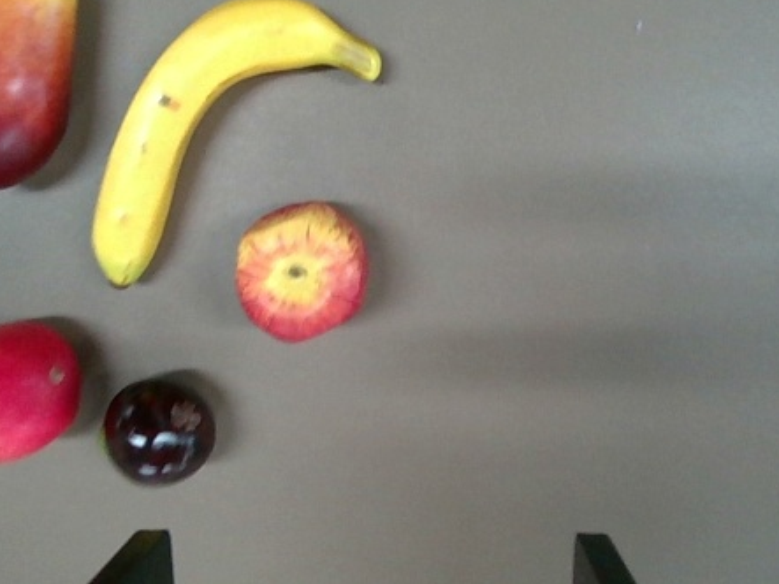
1. With the camera held level facing north, which way from centre lies the banana, west or east?
west
2. From the camera's view, can you rule out the apple being to the left of the banana?
yes
3. If detections are sorted by top-left-origin y in descending order, which comes first, the apple or the banana?
the apple
4. If the dark round fruit located at (159,431) were moved halfway toward the apple, would it then be left of the apple in the camera's view?
yes
5. Using the usual image convention with the origin at the top-left corner, which has a greater row index: the apple or the dark round fruit located at (159,431)?
the dark round fruit
